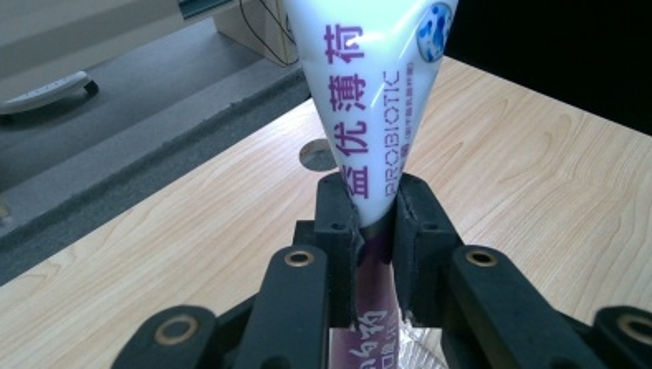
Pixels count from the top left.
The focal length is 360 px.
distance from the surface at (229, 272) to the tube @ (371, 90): 26 cm
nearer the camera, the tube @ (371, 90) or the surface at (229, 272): the tube @ (371, 90)
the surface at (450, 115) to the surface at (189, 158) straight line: 106 cm
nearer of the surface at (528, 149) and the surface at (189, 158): the surface at (528, 149)
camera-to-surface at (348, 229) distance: 8 cm
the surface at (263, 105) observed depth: 145 cm
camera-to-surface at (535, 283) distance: 27 cm
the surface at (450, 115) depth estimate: 41 cm
